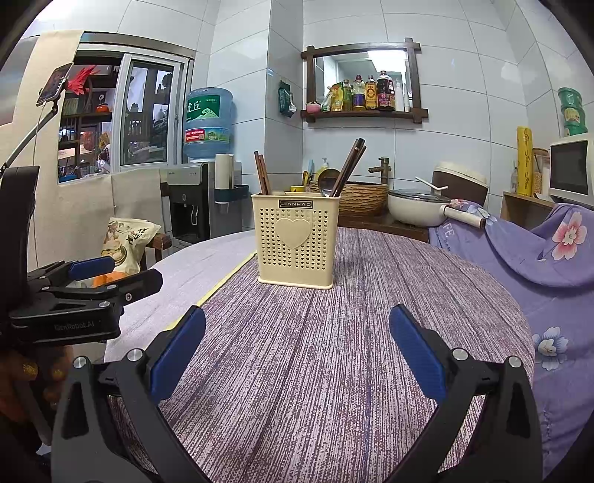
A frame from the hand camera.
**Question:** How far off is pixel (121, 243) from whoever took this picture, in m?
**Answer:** It's roughly 0.547 meters from the lens.

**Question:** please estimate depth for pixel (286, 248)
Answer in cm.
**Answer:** It's 37.5 centimeters away.

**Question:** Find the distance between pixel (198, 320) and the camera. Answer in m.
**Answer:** 0.094 meters or so.

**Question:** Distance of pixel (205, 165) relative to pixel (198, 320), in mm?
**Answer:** Approximately 1020 millimeters.

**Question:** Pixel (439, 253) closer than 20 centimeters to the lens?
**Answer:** No.

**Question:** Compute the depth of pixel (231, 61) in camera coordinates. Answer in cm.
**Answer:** About 103.7 centimeters.

